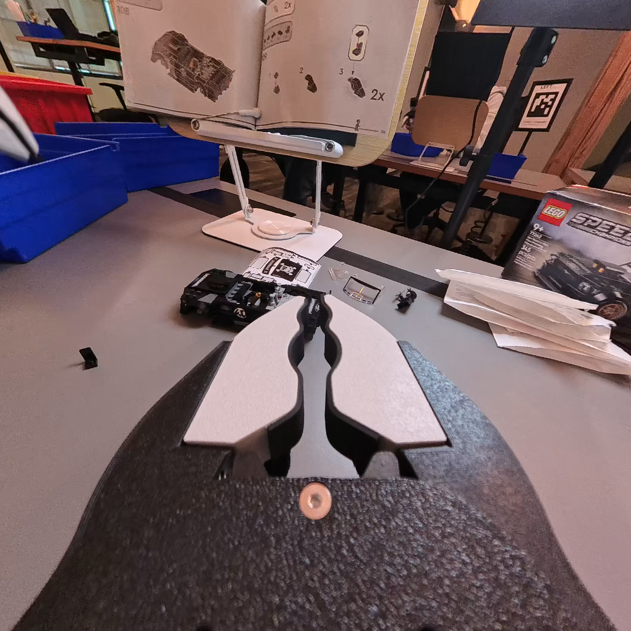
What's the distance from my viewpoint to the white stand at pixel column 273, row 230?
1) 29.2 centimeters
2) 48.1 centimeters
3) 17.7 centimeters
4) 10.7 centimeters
2)
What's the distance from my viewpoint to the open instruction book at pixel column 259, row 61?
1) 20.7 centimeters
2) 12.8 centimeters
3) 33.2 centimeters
3)
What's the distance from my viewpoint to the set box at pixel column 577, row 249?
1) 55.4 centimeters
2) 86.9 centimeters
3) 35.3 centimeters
3)
